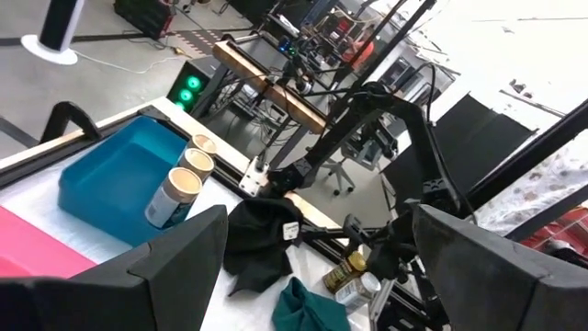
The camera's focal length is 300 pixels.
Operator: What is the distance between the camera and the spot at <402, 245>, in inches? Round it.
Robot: The camera is 23 in from the spot at <402, 245>.
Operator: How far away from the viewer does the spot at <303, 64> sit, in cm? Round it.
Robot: 175 cm, roughly.
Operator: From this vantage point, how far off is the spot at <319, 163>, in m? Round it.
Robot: I'd say 0.70 m.
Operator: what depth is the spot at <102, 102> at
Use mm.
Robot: 2034 mm, roughly.
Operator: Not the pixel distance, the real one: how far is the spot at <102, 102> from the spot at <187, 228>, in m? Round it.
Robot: The distance is about 2.39 m.
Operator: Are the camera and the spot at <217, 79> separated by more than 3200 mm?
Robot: No
